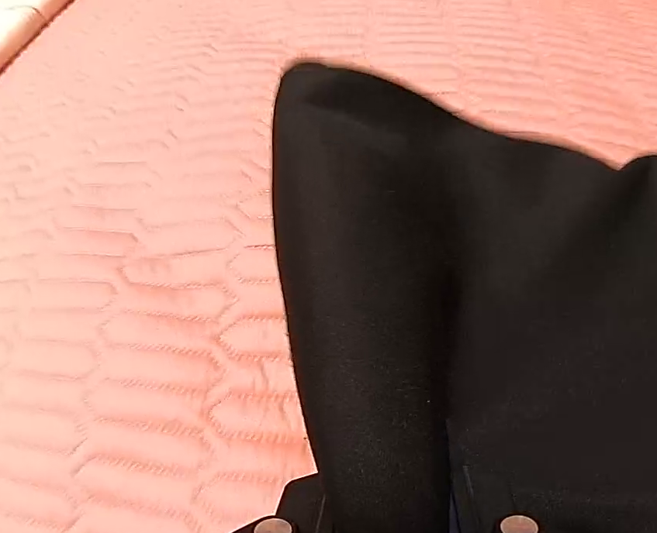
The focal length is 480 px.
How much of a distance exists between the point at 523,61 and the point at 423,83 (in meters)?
0.098

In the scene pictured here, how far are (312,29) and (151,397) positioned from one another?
35.0 cm

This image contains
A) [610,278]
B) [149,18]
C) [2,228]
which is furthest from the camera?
[149,18]

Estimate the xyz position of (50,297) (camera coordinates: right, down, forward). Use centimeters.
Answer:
(-17.8, 1.5, 26.8)

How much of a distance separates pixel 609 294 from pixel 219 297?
20.3 centimetres

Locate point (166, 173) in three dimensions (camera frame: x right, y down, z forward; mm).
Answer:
(-113, -65, 316)

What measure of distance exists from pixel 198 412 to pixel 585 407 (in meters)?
0.179

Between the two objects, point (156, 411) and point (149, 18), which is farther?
point (149, 18)

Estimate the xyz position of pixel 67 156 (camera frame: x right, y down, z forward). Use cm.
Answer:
(-21.6, -9.4, 34.9)

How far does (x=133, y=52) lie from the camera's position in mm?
439

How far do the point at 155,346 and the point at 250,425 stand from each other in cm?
7.0

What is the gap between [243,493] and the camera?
0.191m

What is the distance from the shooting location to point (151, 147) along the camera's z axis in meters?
0.336

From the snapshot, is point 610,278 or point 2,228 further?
point 2,228

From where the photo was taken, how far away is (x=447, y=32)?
0.392 metres

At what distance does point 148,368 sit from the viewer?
23.3 centimetres

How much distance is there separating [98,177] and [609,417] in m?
0.356

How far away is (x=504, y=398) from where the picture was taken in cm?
19.3

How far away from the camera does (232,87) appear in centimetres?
36.8

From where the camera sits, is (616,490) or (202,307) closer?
(616,490)

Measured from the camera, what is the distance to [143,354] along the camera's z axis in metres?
0.238

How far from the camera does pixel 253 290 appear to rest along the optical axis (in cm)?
25.3

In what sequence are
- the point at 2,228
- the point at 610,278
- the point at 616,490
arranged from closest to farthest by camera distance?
the point at 616,490
the point at 610,278
the point at 2,228
